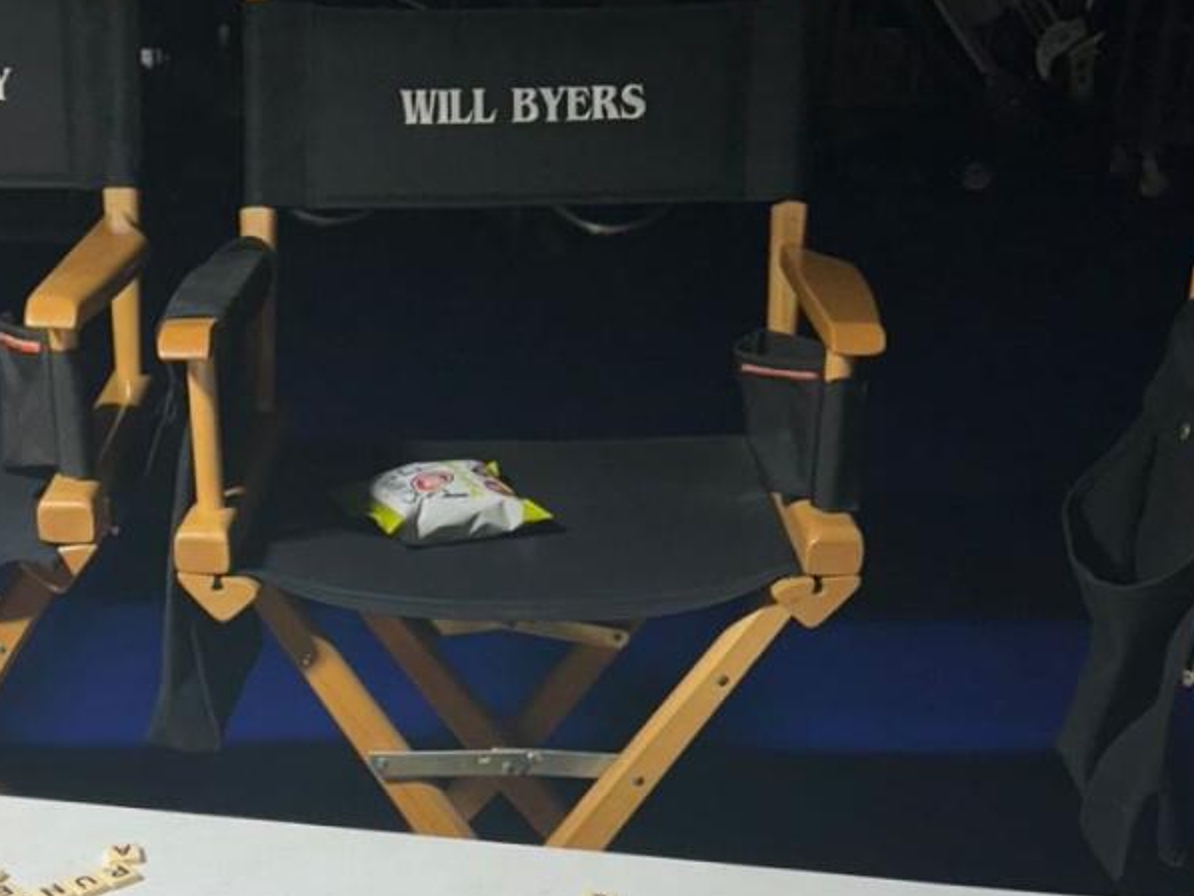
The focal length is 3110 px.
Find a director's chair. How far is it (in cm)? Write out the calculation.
Pixel: (597, 493)
Edge pixels: (447, 837), (571, 13)
Span in the image = √((571 - 447)² + (837 - 13)²) = 833 px
Actual span ≈ 71.2 cm
Depth = focal length × actual span / span in the image = 3110 × 71.2 / 833 = 265.8 cm
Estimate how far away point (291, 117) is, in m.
2.75
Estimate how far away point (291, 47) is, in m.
2.73
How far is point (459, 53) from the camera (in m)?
2.77
